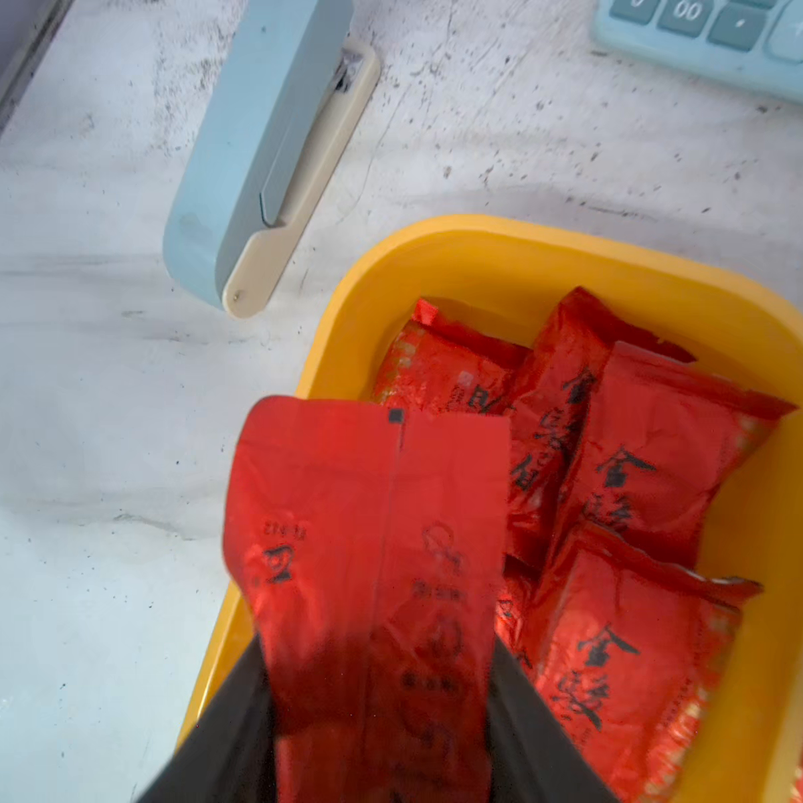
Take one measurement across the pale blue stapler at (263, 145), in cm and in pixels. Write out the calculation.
Actual size ≈ 6.5 cm
Edge pixels: (203, 119), (330, 174)
Size in pixels = √((330 − 203)² + (174 − 119)²) = 138 px
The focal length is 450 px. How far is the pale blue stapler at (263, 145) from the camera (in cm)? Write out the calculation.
Distance = focal length × actual size ÷ size in pixels = 450 × 6.5 ÷ 138 = 21.2 cm
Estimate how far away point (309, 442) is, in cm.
8.8
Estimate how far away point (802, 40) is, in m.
0.19
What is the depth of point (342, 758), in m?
0.07
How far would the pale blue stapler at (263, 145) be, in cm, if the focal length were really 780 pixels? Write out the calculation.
Distance = focal length × actual size ÷ size in pixels = 780 × 6.5 ÷ 138 = 36.7 cm
